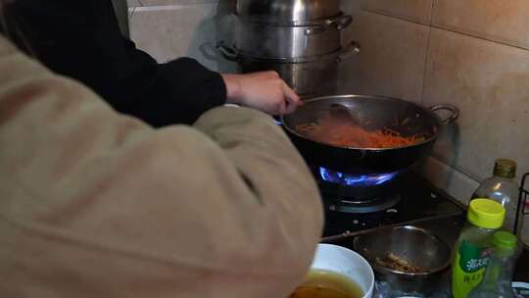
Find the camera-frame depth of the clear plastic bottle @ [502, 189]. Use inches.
It's about 60.6 inches away.
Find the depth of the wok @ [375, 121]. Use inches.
It's about 72.0 inches away.
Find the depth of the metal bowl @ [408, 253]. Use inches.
It's about 62.6 inches away.
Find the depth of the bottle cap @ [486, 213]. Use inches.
It's about 54.3 inches away.
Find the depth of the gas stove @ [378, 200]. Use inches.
It's about 66.0 inches away.
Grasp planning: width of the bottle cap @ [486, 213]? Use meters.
Looks like 0.062 meters.
